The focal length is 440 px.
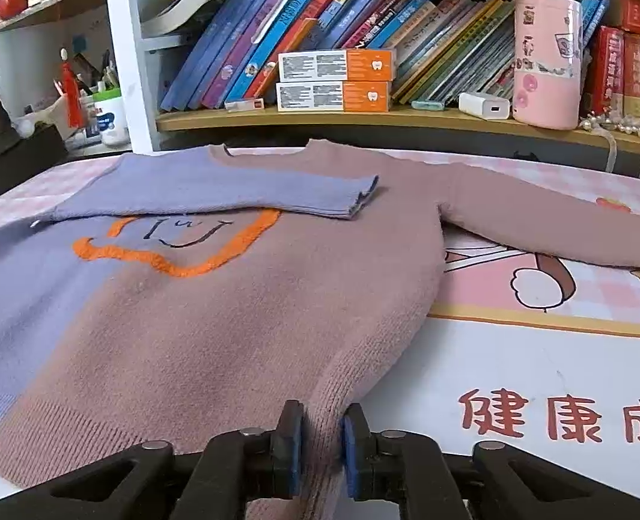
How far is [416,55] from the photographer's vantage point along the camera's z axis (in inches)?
21.25

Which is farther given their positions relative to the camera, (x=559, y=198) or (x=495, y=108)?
(x=495, y=108)

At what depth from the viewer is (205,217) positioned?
345mm

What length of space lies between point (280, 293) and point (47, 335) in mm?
132

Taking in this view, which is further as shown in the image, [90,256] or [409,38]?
[409,38]

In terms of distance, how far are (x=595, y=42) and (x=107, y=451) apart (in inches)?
25.51

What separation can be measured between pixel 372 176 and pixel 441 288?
14.9cm

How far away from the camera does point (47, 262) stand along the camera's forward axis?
295 mm

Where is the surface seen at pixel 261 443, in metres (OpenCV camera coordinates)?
(-0.013, 0.040, 0.092)

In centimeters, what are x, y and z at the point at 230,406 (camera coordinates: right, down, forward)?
(-3.4, 5.4, 15.9)

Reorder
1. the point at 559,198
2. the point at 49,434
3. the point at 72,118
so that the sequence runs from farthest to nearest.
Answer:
the point at 72,118, the point at 559,198, the point at 49,434

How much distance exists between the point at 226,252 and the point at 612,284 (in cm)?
25.1

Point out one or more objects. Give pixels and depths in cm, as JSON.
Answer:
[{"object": "pink tin", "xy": [548, 61], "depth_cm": 42.6}, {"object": "knit sweater", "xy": [214, 315], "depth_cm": 22.1}, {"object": "pink sleeve", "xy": [604, 237], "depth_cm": 28.2}, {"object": "printed mat", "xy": [604, 388], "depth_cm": 16.9}]

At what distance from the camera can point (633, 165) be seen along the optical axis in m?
0.465

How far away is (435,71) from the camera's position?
54.0cm

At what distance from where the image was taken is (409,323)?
0.197 m

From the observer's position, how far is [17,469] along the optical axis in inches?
5.03

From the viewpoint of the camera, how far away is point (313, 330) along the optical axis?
20.7 centimetres
